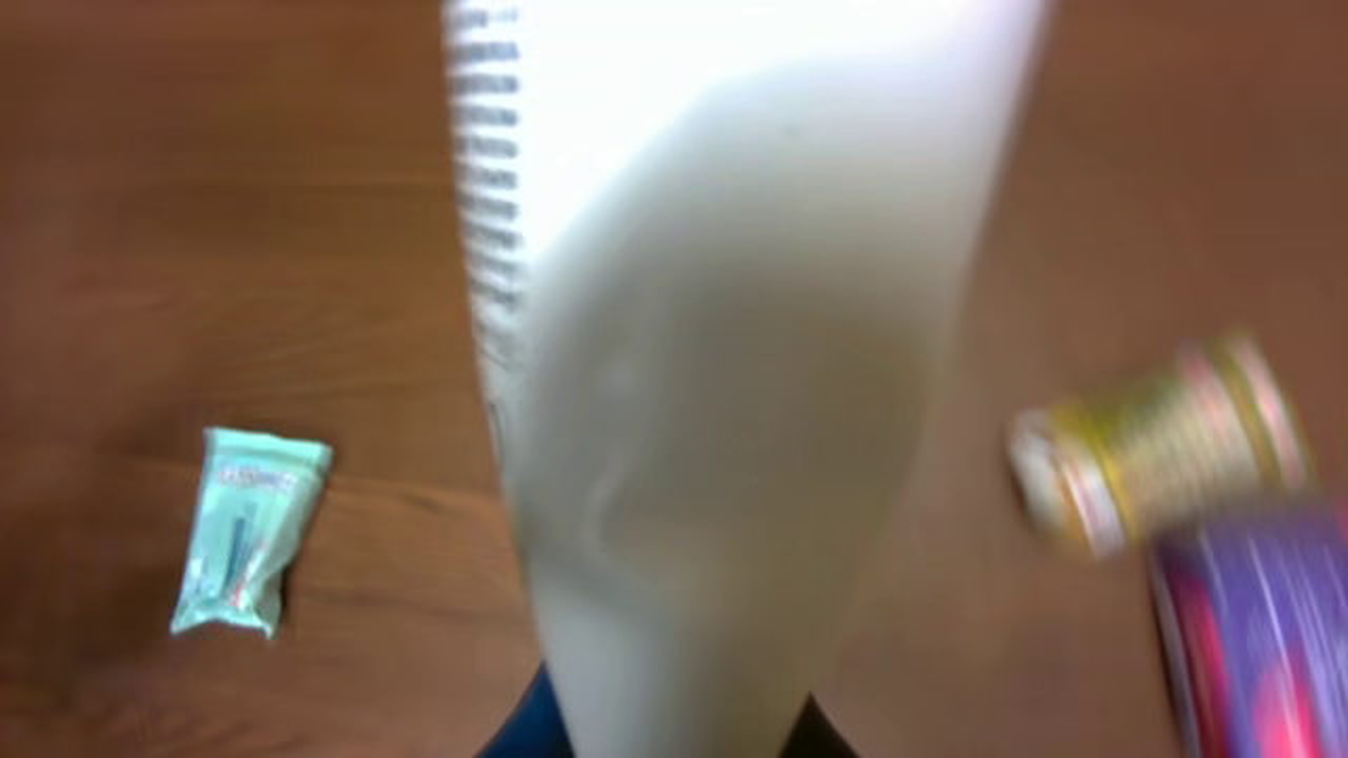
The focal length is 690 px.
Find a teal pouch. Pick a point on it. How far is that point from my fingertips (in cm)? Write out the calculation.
Where the fingertips would meet: at (666, 626), depth ≈ 9.5 cm
Teal pouch: at (264, 470), depth ≈ 44.0 cm
Ahead = object depth - fingertip depth = 44.0 - 9.5 = 34.5 cm
Right of the fingertips ≈ -26.1 cm
Down from the fingertips ≈ 2.7 cm
Distance = √(ahead² + right² + down²) = √(34.5² + (-26.1)² + 2.7²) = 43.3 cm
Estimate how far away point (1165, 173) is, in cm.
43.3
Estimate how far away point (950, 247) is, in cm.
43.2
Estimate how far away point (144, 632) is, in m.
0.453
